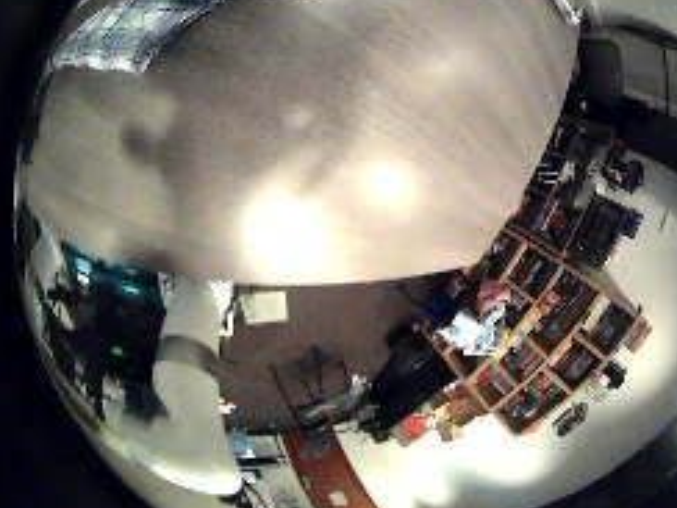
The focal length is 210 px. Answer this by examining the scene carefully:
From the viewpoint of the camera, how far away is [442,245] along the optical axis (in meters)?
0.353

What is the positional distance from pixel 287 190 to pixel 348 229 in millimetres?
93

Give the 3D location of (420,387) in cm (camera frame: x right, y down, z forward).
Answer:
(82.6, 155.4, 208.6)

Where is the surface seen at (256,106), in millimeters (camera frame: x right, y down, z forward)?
(-85, -131, 163)

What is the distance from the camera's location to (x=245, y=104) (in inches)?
6.26

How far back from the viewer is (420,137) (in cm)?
21.9

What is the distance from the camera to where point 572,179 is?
96.5cm

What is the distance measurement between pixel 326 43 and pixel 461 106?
19.8cm

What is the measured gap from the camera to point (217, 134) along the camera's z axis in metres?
0.169

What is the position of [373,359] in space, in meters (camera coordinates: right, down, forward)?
(0.348, 1.228, 2.321)

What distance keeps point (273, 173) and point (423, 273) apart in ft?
1.028

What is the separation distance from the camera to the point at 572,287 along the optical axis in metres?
1.007

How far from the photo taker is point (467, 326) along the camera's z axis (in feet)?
3.492

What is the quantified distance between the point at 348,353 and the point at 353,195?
2097 millimetres

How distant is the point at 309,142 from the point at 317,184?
0.047 m

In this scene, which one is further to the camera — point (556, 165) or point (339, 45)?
point (556, 165)

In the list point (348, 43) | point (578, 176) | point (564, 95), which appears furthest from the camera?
point (578, 176)

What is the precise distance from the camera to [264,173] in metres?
0.204

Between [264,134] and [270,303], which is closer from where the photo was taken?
[264,134]

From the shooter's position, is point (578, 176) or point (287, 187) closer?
point (287, 187)

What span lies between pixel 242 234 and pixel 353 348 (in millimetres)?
2028

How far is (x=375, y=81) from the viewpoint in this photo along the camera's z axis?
16.9 centimetres

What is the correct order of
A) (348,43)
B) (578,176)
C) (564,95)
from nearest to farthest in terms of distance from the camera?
(348,43) < (564,95) < (578,176)
